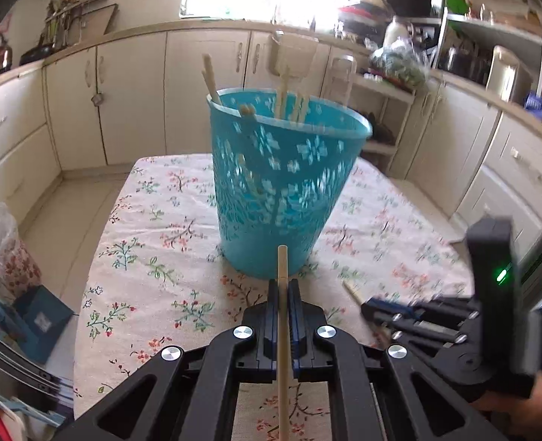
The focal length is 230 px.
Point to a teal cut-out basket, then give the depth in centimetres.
<281, 187>, 14.8 cm
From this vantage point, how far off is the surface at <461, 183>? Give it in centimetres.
63.2 cm
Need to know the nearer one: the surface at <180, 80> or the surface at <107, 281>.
the surface at <107, 281>
